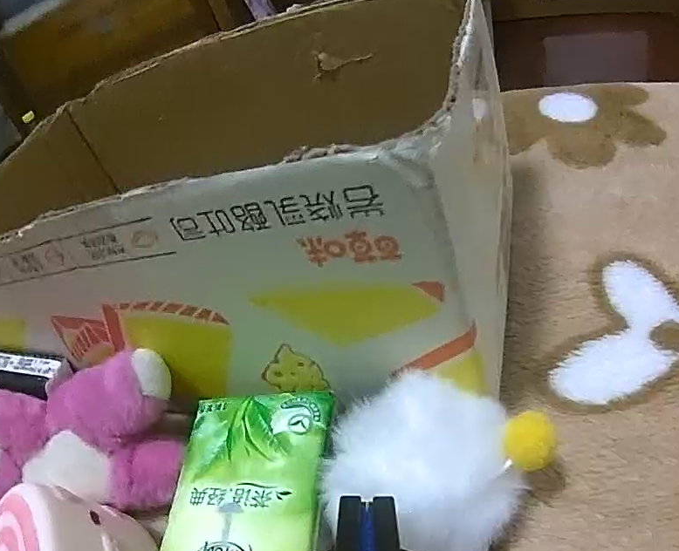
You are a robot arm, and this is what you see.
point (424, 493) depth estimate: 12.9 cm
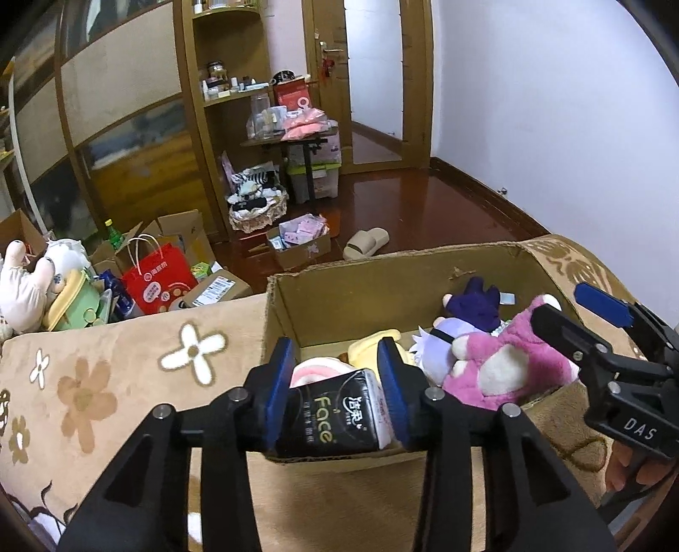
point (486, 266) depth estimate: 22.7 cm
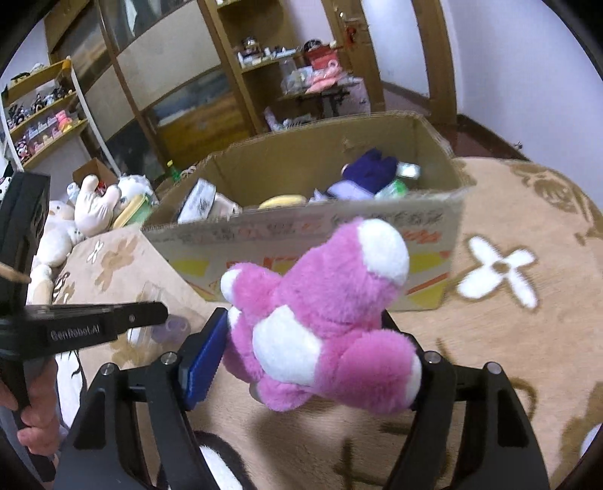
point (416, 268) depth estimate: 12.8 cm
